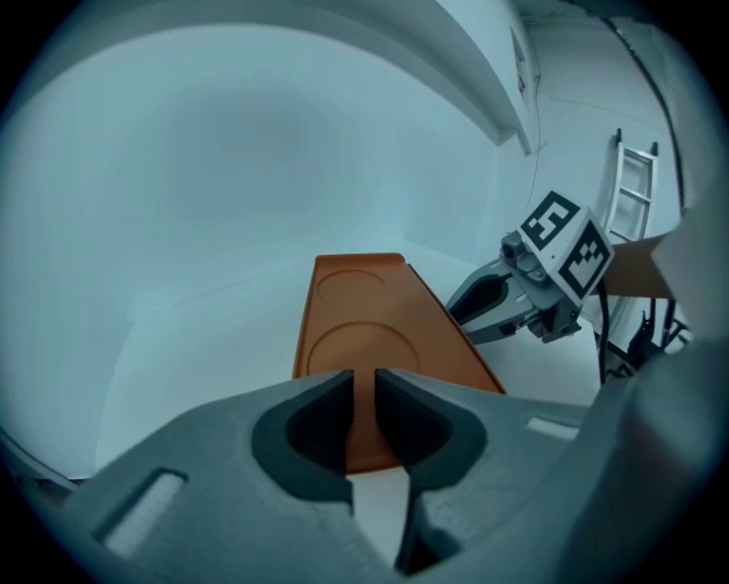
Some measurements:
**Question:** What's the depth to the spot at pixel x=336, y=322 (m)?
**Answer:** Roughly 0.146 m from the viewpoint.

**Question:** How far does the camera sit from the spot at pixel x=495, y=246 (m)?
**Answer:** 1.287 m or so.

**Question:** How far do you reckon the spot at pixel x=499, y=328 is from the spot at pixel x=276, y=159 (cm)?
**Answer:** I'd say 44.6 cm.

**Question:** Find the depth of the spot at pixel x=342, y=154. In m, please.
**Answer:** 0.346 m, roughly.

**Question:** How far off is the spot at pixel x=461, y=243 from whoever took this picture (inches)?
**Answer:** I'd estimate 37.8 in.

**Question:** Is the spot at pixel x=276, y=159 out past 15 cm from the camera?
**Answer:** yep

